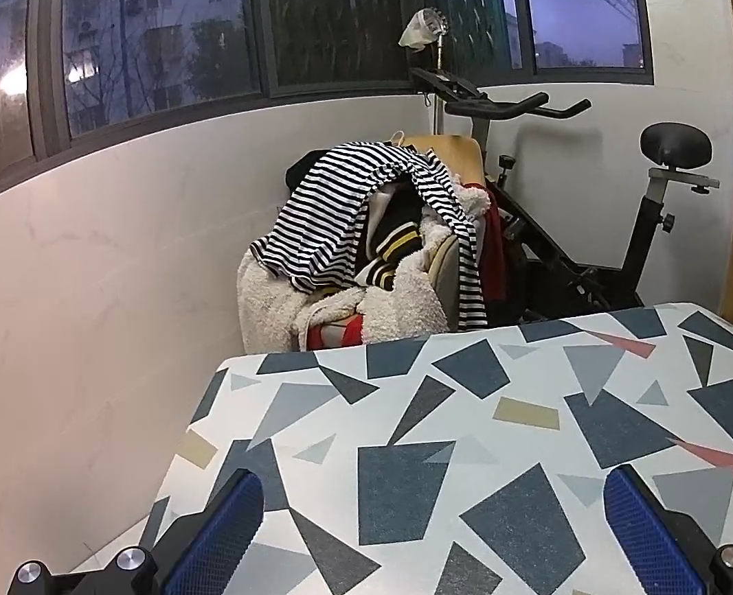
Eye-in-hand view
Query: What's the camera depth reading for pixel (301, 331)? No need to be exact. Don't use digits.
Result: One thousand three millimetres
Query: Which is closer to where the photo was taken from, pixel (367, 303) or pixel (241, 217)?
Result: Pixel (367, 303)
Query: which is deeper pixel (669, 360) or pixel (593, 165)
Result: Pixel (593, 165)
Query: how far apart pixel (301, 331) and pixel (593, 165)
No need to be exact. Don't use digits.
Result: One thousand ninety-nine millimetres
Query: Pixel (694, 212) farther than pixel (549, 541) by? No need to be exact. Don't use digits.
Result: Seven hundred eighteen millimetres
